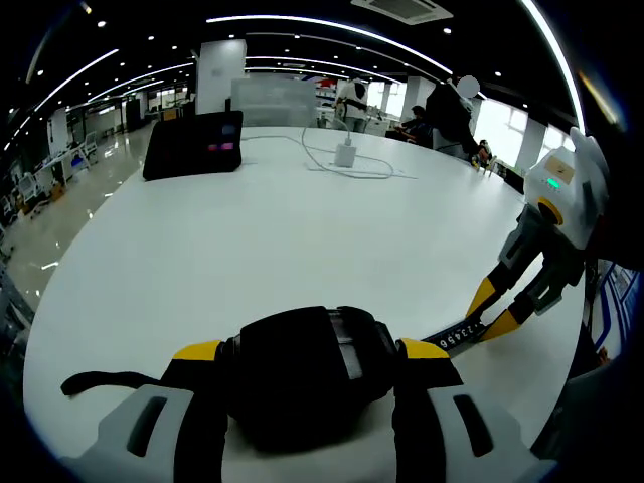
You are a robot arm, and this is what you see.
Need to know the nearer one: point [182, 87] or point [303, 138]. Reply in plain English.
Point [303, 138].
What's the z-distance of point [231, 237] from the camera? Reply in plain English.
I'd say 24.7 centimeters.
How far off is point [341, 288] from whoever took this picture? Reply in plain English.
Close to 21.0 centimeters.
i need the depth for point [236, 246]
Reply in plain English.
23.7 centimeters or so.
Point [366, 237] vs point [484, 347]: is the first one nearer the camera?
No.
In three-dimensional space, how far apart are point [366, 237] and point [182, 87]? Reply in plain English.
It comes to 630.8 centimeters.
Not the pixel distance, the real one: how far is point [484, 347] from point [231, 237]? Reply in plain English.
Straight line: 32.1 centimeters.
